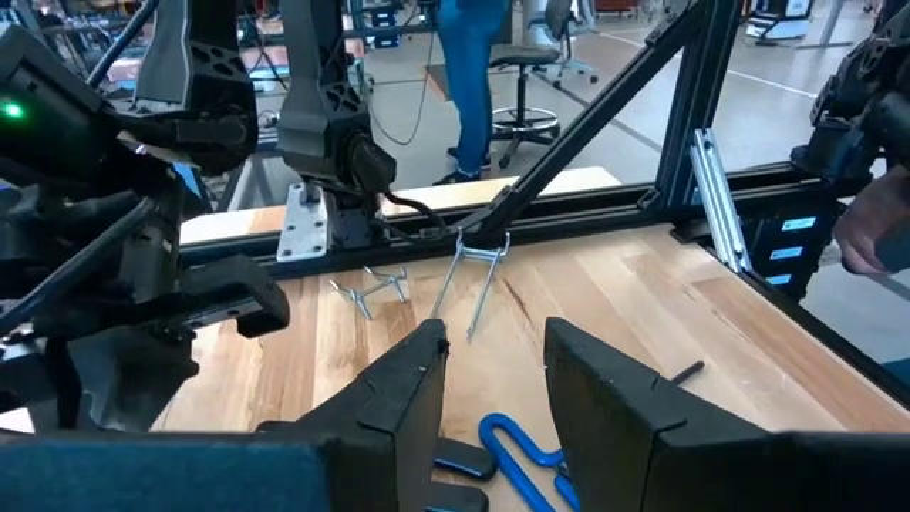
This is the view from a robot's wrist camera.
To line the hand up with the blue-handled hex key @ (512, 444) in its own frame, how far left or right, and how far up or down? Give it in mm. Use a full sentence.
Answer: Aligning the claw with the blue-handled hex key @ (512, 444) in the tool frame takes 25 mm right and 162 mm down.
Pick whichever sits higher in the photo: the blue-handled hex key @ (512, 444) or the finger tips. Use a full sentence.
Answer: In the photo, the finger tips appear higher than the blue-handled hex key @ (512, 444).
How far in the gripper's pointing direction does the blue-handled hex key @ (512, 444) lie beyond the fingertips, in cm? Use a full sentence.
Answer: Only counting the approach direction, the blue-handled hex key @ (512, 444) is forward of the fingertip plane by 14.6 cm.
